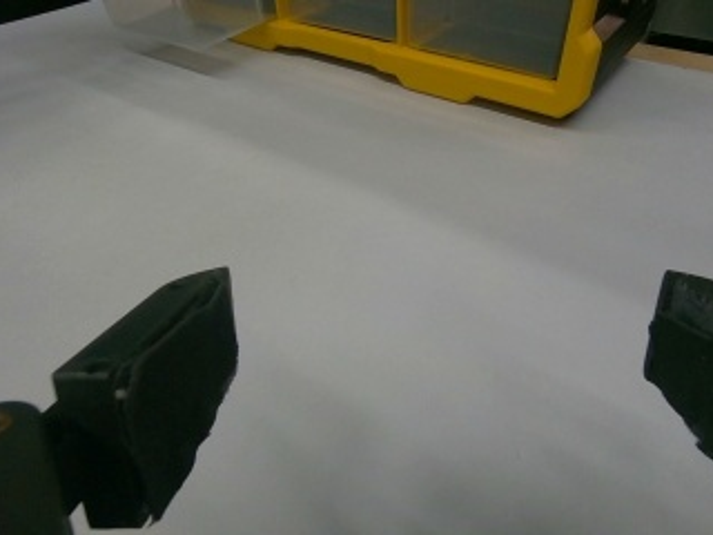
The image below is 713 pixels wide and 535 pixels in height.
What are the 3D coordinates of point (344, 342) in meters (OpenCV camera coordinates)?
(-0.004, 0.029, 0.190)

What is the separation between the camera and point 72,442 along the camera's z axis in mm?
64

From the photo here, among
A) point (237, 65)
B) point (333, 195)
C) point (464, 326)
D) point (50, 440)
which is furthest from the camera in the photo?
point (237, 65)

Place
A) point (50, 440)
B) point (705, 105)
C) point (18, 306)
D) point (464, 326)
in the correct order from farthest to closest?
point (705, 105) > point (18, 306) > point (464, 326) > point (50, 440)

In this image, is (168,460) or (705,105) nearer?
(168,460)

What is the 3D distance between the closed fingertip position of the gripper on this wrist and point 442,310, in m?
0.09

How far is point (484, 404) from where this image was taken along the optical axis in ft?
0.54

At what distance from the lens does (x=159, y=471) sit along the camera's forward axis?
68mm

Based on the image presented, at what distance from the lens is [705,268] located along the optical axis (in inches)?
7.86

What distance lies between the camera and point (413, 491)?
0.15 m

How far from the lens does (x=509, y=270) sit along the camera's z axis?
0.688ft

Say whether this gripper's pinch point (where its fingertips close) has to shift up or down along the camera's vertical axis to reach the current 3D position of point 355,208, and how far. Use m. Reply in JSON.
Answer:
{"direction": "up", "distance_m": 0.037}

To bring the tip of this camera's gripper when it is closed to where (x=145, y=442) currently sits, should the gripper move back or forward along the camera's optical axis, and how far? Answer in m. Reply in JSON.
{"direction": "back", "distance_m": 0.046}

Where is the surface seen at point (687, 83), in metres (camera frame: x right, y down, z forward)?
(0.238, -0.132, 0.329)

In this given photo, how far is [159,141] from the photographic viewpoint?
321 millimetres

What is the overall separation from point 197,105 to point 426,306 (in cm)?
25.0

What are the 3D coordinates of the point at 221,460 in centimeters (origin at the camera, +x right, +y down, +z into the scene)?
(-4.3, 6.3, 16.0)

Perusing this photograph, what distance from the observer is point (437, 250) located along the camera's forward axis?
0.733 feet

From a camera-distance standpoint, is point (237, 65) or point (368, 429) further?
point (237, 65)

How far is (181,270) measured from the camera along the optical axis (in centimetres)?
22.8

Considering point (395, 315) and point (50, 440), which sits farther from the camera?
point (395, 315)

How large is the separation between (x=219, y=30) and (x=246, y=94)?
61 mm

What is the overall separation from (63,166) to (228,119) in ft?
0.34

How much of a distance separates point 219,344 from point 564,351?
0.456 feet

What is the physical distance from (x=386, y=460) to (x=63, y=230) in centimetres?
20.7

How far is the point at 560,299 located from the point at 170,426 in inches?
6.57

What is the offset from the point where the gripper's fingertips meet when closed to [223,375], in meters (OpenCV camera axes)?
(-0.040, 0.013, -0.024)
